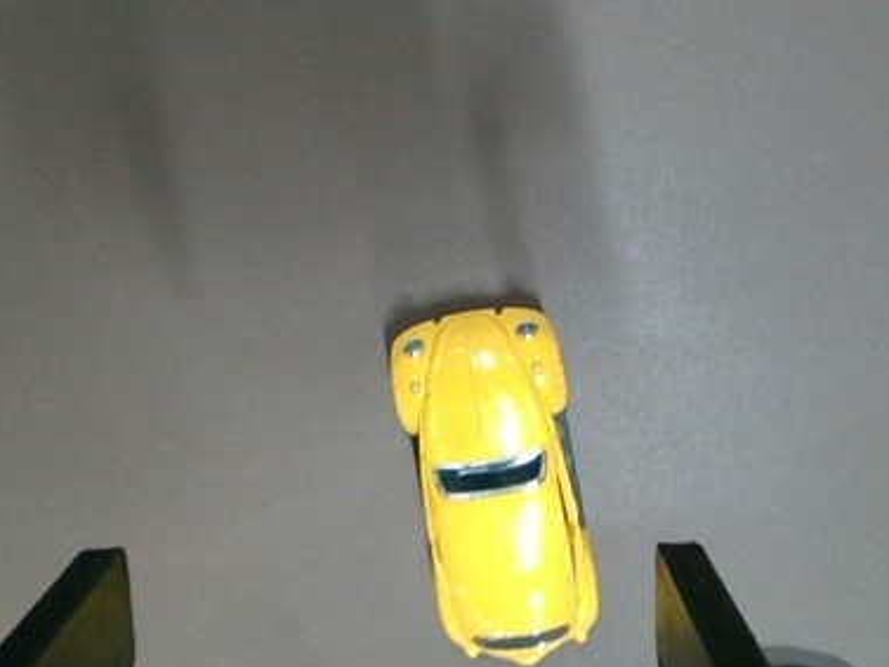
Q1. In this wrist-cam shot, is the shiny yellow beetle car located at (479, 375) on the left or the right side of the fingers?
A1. Right.

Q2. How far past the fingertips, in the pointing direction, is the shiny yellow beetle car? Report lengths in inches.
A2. 2.7 inches.

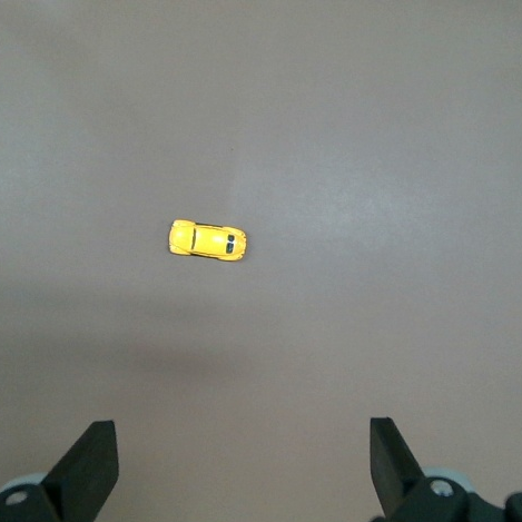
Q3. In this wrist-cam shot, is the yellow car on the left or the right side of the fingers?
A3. Left.

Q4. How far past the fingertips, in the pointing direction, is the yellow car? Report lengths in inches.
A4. 16.5 inches.

